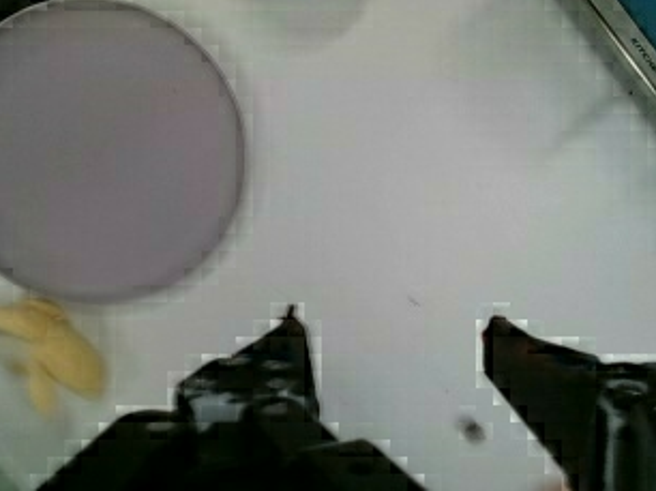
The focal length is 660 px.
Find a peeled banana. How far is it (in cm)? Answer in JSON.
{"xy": [48, 352], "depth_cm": 50.9}
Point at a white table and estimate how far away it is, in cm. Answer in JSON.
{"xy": [429, 159], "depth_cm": 51.2}
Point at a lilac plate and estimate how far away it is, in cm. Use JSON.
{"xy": [91, 146], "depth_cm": 50.3}
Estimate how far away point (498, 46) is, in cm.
51.6
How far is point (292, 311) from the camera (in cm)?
51.1
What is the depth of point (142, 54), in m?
0.50
